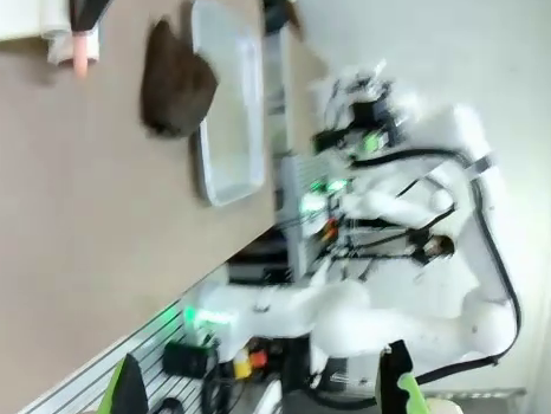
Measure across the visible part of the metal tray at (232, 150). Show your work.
Physical size ~ 38.0 cm
Opposite edges: (225, 7), (235, 200)
Size in pixels = sqrt((235 - 225)**2 + (200 - 7)**2) = 193 px
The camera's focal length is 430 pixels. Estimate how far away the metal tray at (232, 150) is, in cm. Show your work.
Depth = focal length * physical size / size in pixels = 430 * 38.0 / 193 = 84.7 cm
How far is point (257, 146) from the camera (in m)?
0.962
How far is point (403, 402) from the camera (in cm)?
9.9
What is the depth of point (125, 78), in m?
0.525
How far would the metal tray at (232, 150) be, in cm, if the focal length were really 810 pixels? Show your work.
Depth = focal length * physical size / size in pixels = 810 * 38.0 / 193 = 159.5 cm
